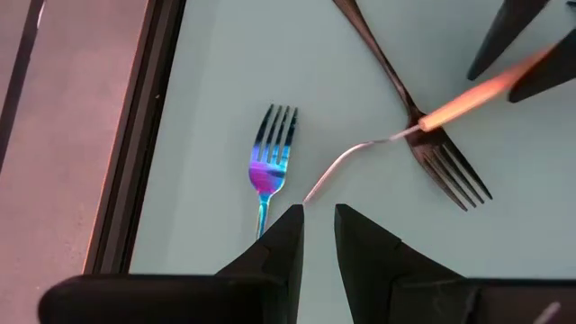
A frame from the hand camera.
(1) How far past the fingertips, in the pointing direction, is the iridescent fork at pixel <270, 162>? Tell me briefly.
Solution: Close to 78 mm.
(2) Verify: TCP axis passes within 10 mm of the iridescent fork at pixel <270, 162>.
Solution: No.
